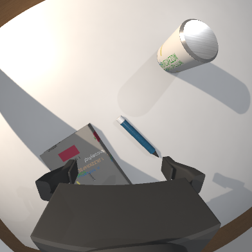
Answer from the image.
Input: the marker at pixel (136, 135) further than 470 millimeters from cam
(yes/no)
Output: No
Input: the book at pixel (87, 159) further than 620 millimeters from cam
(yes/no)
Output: No
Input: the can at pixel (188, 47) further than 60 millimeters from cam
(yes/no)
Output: Yes
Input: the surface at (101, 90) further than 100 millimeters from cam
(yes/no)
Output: Yes
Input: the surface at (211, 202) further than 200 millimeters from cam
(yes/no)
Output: Yes
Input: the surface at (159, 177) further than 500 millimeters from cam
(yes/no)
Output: No
